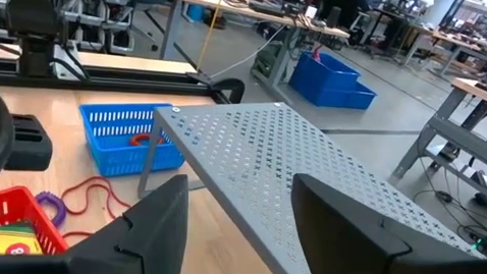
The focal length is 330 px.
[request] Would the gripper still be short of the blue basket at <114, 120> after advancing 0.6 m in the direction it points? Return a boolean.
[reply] False
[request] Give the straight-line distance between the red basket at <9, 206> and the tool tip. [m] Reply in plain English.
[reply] The distance separating the red basket at <9, 206> from the fingertips is 0.297 m.
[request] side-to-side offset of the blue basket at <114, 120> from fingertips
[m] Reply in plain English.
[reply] Centering the tool tip on the blue basket at <114, 120> calls for a sideways translation of 0.157 m to the left.
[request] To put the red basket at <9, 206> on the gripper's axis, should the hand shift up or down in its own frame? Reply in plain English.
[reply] For pointing at the red basket at <9, 206>, the required vertical shift in gripper coordinates is down.
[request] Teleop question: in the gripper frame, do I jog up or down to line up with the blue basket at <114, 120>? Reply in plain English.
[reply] For pointing at the blue basket at <114, 120>, the required vertical shift in the gripper frame is down.
